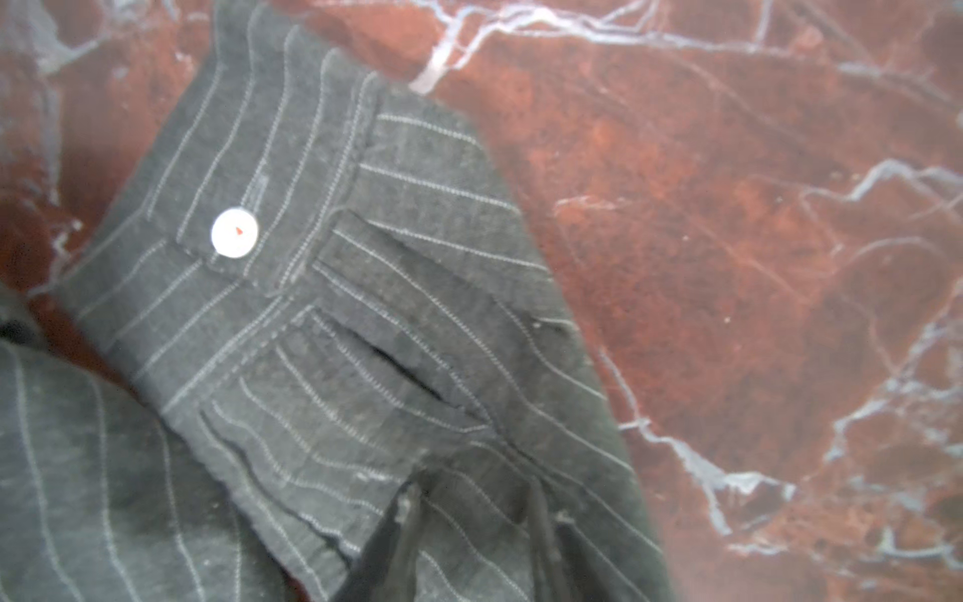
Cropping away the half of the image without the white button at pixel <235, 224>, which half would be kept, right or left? left
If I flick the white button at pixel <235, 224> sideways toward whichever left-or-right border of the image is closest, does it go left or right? left
